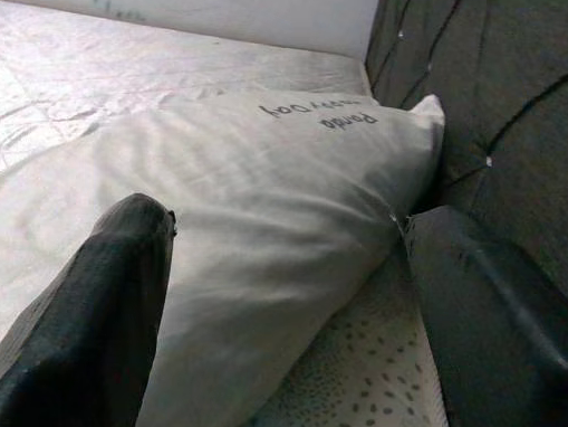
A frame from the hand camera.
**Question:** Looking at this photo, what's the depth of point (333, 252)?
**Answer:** 37.4 cm

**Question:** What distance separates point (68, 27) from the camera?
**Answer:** 124.0 cm

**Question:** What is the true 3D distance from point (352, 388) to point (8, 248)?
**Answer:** 30.3 cm

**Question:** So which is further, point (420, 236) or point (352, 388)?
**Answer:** Point (352, 388)

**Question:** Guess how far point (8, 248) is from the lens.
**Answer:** 28.0 cm

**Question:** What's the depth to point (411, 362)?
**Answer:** 45.0 cm

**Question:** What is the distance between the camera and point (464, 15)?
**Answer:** 55.0 cm

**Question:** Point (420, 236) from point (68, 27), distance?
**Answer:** 141.4 cm

